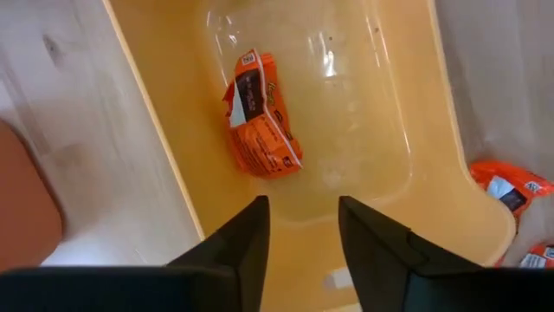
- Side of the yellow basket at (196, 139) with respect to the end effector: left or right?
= left
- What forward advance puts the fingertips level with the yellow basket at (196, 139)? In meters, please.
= 0.048
